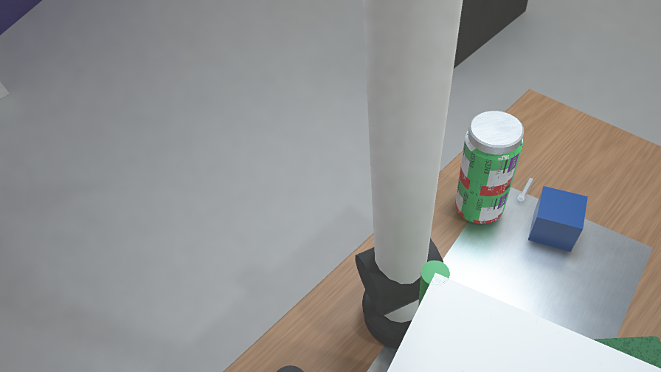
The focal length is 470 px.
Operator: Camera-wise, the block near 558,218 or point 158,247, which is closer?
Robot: The block near 558,218
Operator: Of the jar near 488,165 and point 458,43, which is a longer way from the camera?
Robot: Point 458,43
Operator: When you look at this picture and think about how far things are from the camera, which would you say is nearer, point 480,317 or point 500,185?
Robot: Point 480,317
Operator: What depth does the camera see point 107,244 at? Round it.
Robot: 169cm
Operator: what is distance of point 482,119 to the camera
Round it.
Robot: 54cm
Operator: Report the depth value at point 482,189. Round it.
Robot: 57cm
